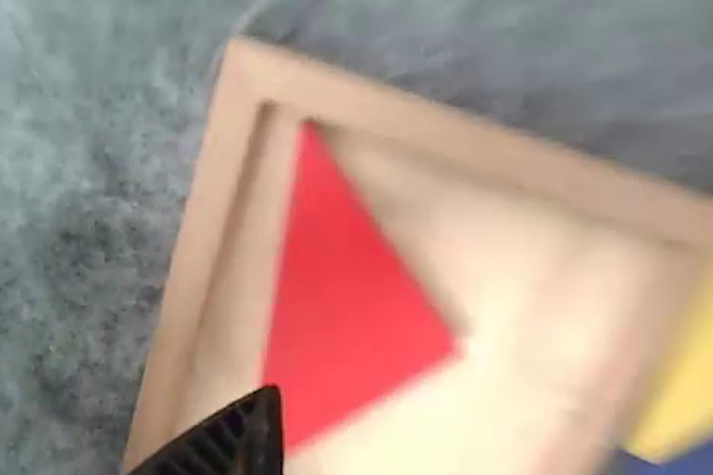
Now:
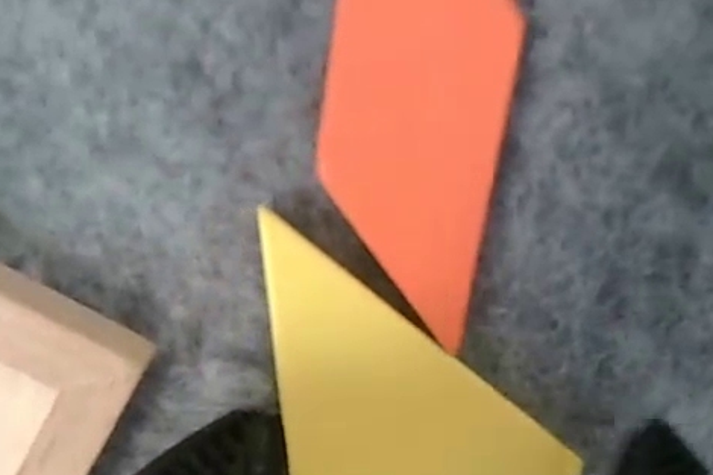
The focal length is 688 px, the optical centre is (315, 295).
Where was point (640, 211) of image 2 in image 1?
out of view
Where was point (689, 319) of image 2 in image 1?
out of view
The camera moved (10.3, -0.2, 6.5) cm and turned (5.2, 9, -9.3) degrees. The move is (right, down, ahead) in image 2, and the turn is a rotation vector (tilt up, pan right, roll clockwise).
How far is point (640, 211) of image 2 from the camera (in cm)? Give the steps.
In image 1: out of view, so can't triangulate
Depth ≈ 10.5 cm
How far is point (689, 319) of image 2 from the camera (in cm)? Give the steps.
In image 1: out of view, so can't triangulate
Depth ≈ 11.1 cm
